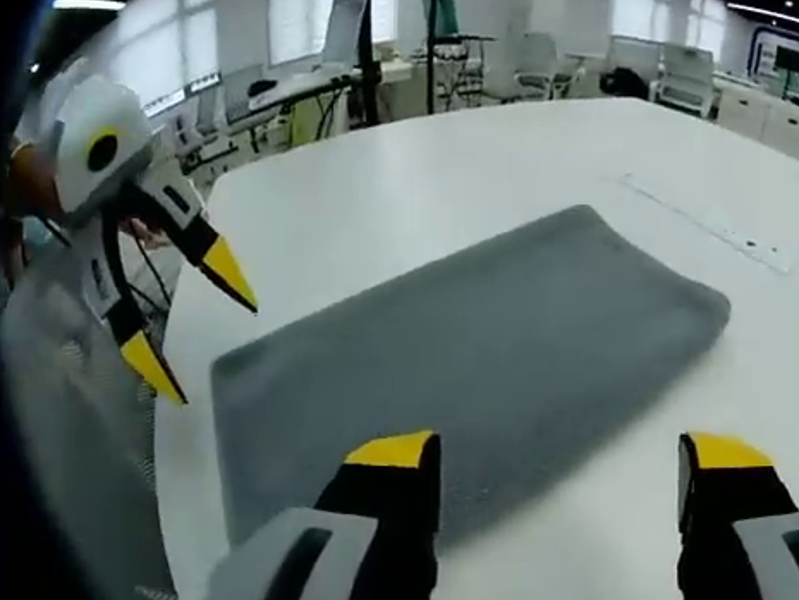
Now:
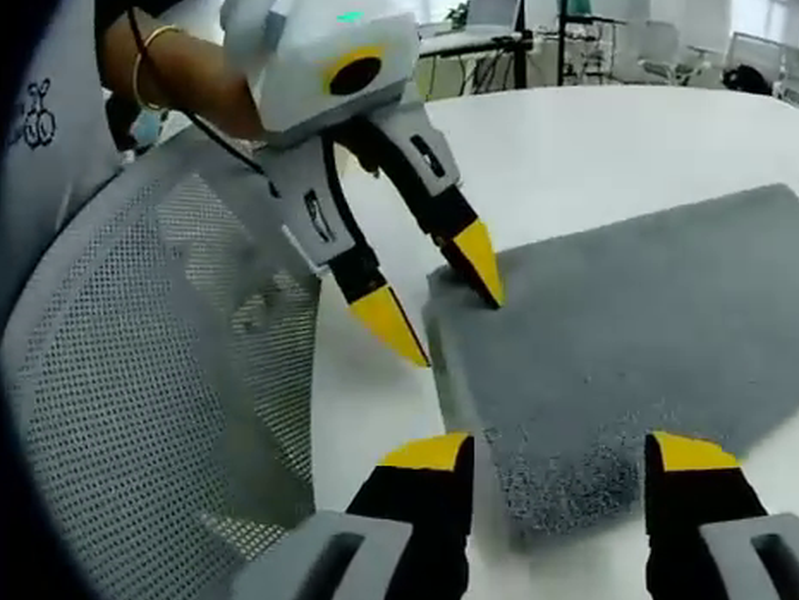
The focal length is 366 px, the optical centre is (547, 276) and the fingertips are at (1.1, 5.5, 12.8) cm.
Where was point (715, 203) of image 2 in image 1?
[510, 237]
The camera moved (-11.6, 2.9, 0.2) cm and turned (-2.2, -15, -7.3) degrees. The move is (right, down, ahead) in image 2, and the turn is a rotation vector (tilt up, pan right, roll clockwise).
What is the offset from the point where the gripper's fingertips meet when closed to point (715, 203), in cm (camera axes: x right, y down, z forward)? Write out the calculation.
In image 1: (510, 237)
Lens distortion: too large to triangulate
Depth ≈ 31.5 cm
Right of the camera ≈ 15.8 cm
Down from the camera ≈ -6.9 cm
Offset = (right, down, depth) - fingertips = (15.8, -6.9, 31.5) - (1.1, 5.5, 12.8) = (14.7, -12.4, 18.7) cm
Would closing now pinch that exact spot? no
